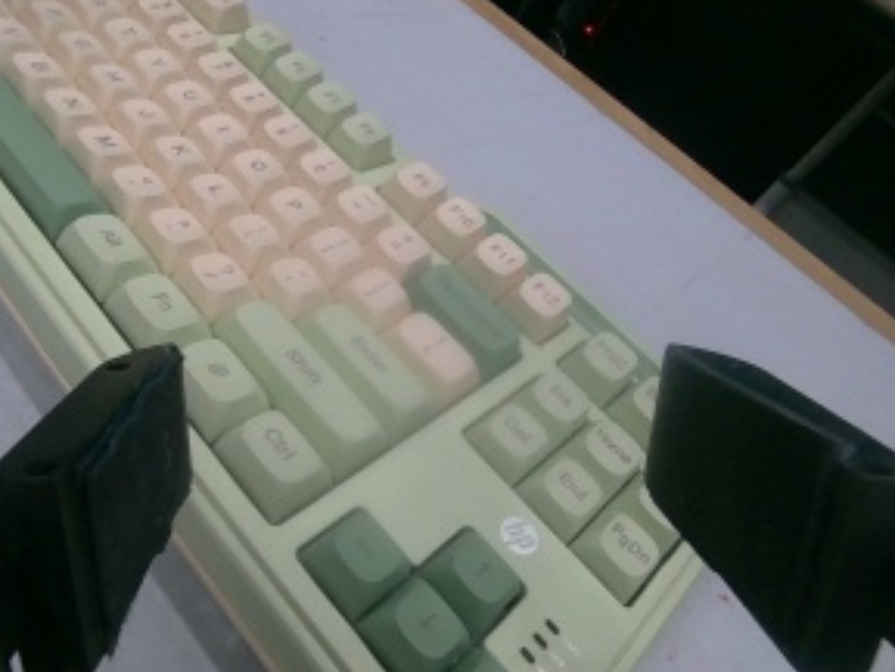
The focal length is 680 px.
> To put the Ctrl key at pixel (268, 455) where the keyboard at pixel (445, 564) is, should it go right or left in the photo?
Right
> For the Ctrl key at pixel (268, 455) to end up at the darker green space bar at pixel (48, 185), does it shift right or left?
Left
> Is the Ctrl key at pixel (268, 455) too wide relative to a 3 cm gripper opening? Answer yes or no.
No
> Starting at the keyboard at pixel (445, 564) in the picture, would you move down or up to reach the Ctrl key at pixel (268, 455)?
Up
